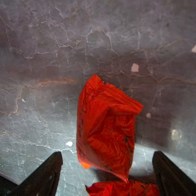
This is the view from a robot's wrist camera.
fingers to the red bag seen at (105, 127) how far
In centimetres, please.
2.6

